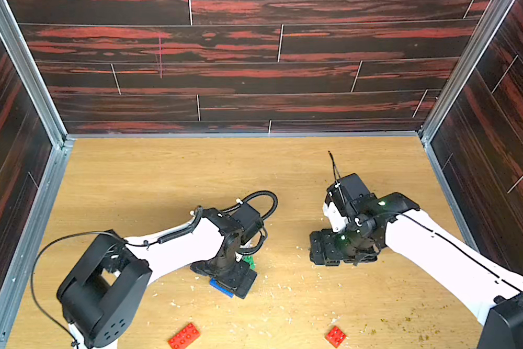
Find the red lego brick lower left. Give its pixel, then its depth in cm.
(186, 337), 82.9 cm
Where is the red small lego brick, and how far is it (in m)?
(336, 337), 0.826 m
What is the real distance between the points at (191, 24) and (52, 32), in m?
0.36
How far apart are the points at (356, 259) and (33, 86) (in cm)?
95.2
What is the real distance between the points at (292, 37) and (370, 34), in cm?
19.9
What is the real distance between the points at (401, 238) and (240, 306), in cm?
44.5
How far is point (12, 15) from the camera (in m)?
0.95
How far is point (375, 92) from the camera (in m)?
1.13
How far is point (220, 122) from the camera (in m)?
1.22
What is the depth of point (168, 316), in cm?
87.5
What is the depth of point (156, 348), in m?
0.83
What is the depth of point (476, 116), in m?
1.02
